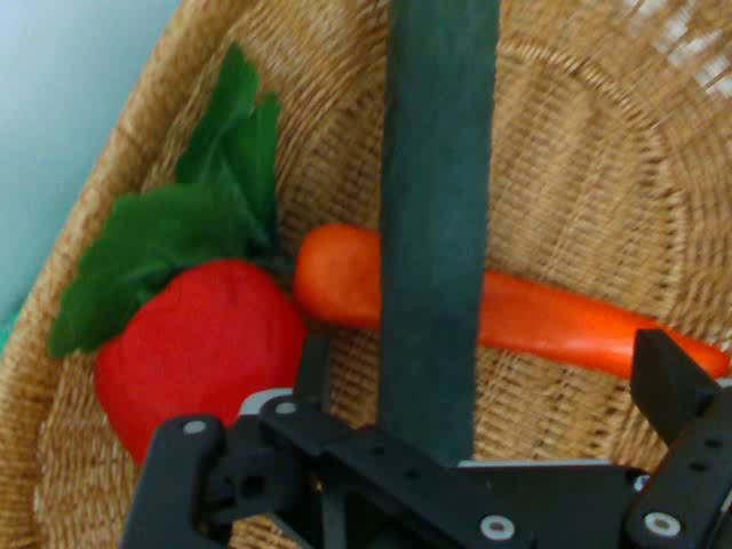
[request] Quick check: how far is the cucumber at 442,207 from the spot at pixel 551,239, in centimeters?
[reply] 9.1 cm.
[request] Tell me how much more distant the spot at pixel 551,239 is than the cucumber at 442,207. Report lengths in centimeters.
[reply] 7.3 cm.
[request] How far does the spot at pixel 140,153 lie from the point of view of this shot, in centimeters?
[reply] 25.8 cm.
[request] Is the spot at pixel 156,190 in excess of 52 cm from the lens? (yes/no)
[reply] No.
[request] Find the depth of the spot at pixel 456,423. Report lengths in centimeters.
[reply] 22.4 cm.
[request] what is distance of the spot at pixel 561,287 to the camera
Report lengths in centimeters.
[reply] 29.5 cm.
[request] Next, the distance between the spot at pixel 156,190 and the spot at pixel 140,153. Report lengths in centimeters.
[reply] 1.5 cm.
